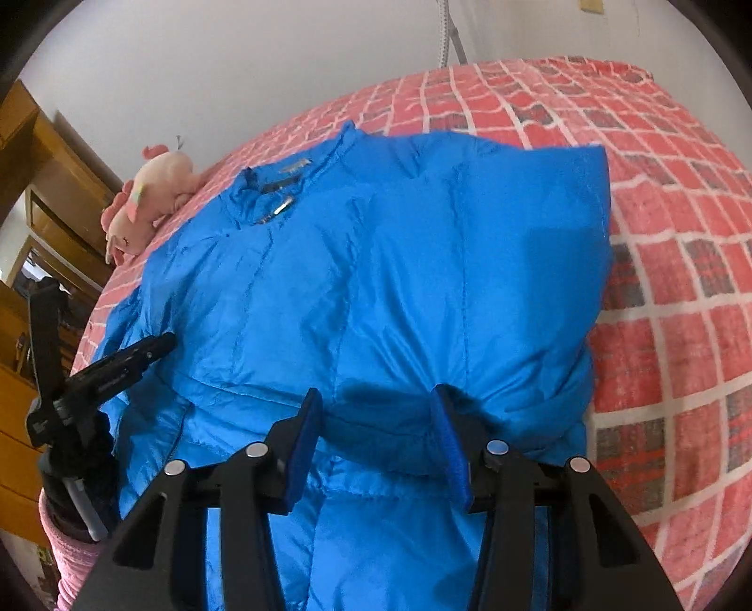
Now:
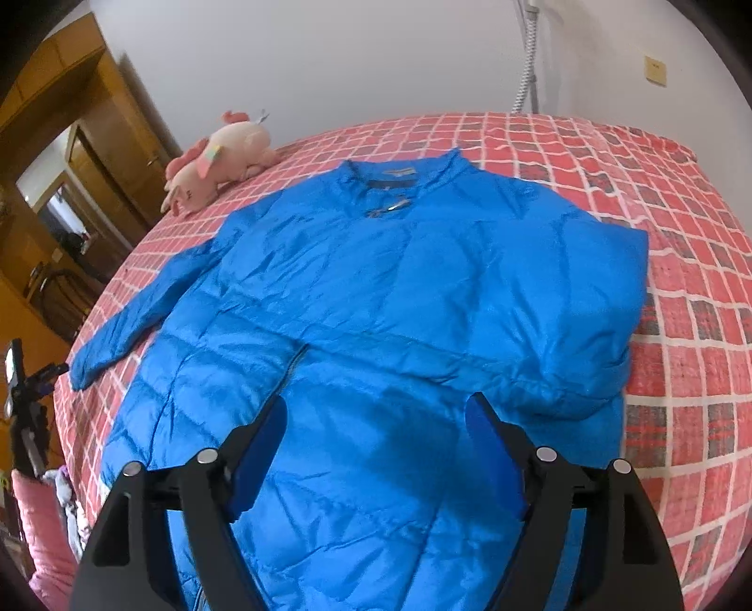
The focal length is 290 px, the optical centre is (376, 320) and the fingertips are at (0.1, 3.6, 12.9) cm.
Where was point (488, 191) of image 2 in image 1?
[379, 158]
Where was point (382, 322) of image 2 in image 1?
[240, 368]
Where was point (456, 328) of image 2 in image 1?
[317, 367]
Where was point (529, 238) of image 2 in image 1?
[413, 205]
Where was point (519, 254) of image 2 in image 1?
[399, 232]
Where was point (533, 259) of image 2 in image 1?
[416, 239]
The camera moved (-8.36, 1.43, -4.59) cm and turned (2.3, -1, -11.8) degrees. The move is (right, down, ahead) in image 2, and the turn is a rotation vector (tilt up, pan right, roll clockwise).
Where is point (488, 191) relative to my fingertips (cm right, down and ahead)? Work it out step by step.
In image 1: (379, 158)
Lens distortion: too large to triangulate
Depth ≈ 26.2 cm
Right of the camera ≈ 11.6 cm
Down from the camera ≈ -13.4 cm
From the fingertips = (right, down, depth) - fingertips = (11.6, -13.4, 26.2) - (0.1, 3.6, 12.9) = (11.5, -17.0, 13.3) cm
Is that point where the fingertips would close? no
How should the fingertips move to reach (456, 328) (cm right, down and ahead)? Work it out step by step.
In image 1: (317, 367)
Lens distortion: small
Corrected for the turn = (317, 367) rotated by (-2.3, 1, 11.8) degrees = (312, 366)
Shift in x = 312 - 456 = -144 px
Pixels from centre = 312 - 376 = -64 px
Depth = (focal length * move right - pixels from centre * move ahead) / shift = (290 * (-8.36) - (-64) * (-4.59)) / (-144) = (-2424.4 - 293.76) / (-144) = -2718.16 / (-144) = 18.9 cm
Right of the camera = (x - centre x) * depth / focal length = (456 - 376) * 18.9 / 290 = 5.2 cm
Down from the camera = (y - centre y) * depth / focal length = (328 - 320) * 18.9 / 290 = 0.5 cm
From the fingertips = (right, down, depth) - fingertips = (5.2, 0.5, 18.9) - (0.1, 3.6, 12.9) = (5.1, -3.1, 6.0) cm
Is that point where the fingertips would close? no
